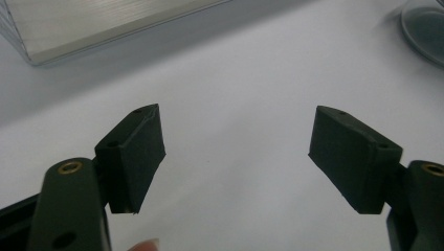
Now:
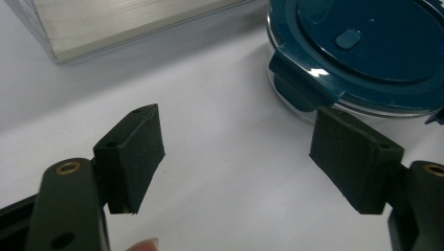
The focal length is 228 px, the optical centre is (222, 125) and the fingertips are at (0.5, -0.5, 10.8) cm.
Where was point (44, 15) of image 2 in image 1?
[17, 15]
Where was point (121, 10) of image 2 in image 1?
[100, 10]
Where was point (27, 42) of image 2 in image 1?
[0, 43]
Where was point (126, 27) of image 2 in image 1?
[105, 27]
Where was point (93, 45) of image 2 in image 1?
[71, 46]
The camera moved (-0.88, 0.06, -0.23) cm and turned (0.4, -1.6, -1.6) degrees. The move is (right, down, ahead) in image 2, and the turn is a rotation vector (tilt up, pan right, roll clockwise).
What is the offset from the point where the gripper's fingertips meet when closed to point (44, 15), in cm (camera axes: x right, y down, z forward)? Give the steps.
Same point in image 1: (17, 15)
Lens distortion: small
Without the rotation = (17, 15) rotated by (-0.4, 1.6, 1.6) degrees = (32, 14)
Shift in x = 32 − 44 = -12 px
Pixels from centre = 32 − 222 = -190 px
Depth = (focal length × move right − pixels from centre × move ahead) / shift = (228 × (-0.88) − (-190) × (-0.23)) / (-12) = (-200.64 − 43.7) / (-12) = -244.34 / (-12) = 20.4 cm
Right of the camera ≈ -16.1 cm
Down from the camera ≈ -10.0 cm
From the fingertips = (right, down, depth) − fingertips = (-16.1, -10.0, 20.4) − (0.5, -0.5, 10.8) = (-16.6, -9.5, 9.6) cm
Would closing now pinch that exact spot? no
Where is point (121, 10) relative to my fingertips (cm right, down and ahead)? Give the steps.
Same point in image 1: (100, 10)
Lens distortion: small
Without the rotation = (100, 10) rotated by (-0.4, 1.6, 1.6) degrees = (112, 10)
Shift in x = 112 − 121 = -9 px, too small to triangulate
Estimated depth ≈ 22.4 cm
Right of the camera = (x − centre x) × depth / focal length = (121 − 222) × 22.4 / 228 = -9.9 cm
Down from the camera = (y − centre y) × depth / focal length = (10 − 125) × 22.4 / 228 = -11.3 cm
From the fingertips = (right, down, depth) − fingertips = (-9.9, -11.3, 22.4) − (0.5, -0.5, 10.8) = (-10.4, -10.8, 11.6) cm
Would closing now pinch that exact spot? no
